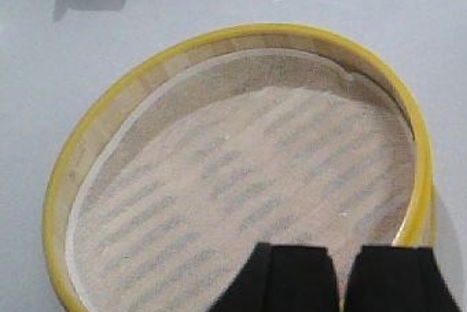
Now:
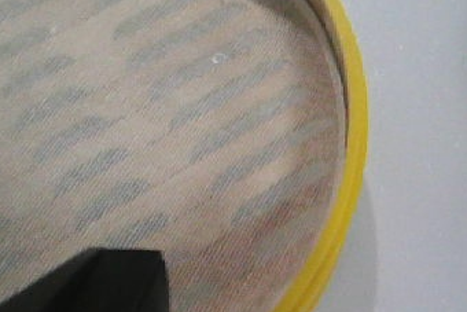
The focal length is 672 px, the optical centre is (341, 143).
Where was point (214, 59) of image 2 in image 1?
[329, 137]
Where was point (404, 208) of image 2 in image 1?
out of view
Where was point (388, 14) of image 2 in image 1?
[445, 96]
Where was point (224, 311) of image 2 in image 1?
hidden
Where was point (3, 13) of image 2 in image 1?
[197, 132]
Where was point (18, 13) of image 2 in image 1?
[206, 131]
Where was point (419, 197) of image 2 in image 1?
out of view
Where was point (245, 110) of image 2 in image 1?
[352, 164]
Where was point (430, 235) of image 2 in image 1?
out of view
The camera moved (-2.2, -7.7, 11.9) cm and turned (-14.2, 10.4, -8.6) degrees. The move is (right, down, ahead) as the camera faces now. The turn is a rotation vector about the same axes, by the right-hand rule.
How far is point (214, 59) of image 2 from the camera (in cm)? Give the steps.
Match in image 1: (329, 137)
Lens distortion: small
With the camera's turn undone = (329, 137) rotated by (14.2, -10.4, 8.6) degrees = (217, -47)
Shift in y = -47 - 59 = -106 px
Pixels from centre = -47 - 143 = -190 px
Depth = (focal length * move down - pixels from centre * move ahead) / shift = (672 * (-7.7) - (-190) * 11.9) / (-106) = (-5174.4 - (-2261)) / (-106) = -2913.4 / (-106) = 27.5 cm
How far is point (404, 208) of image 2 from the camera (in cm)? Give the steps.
Match in image 1: out of view, so can't triangulate
Estimated depth ≈ 29.1 cm
